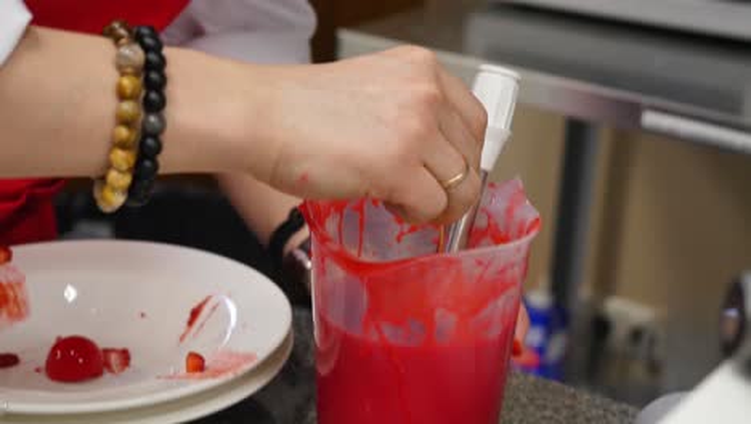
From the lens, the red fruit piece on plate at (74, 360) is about 719 millimeters away.
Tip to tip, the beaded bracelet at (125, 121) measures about 71 millimeters.
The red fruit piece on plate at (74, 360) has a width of 25 millimeters.
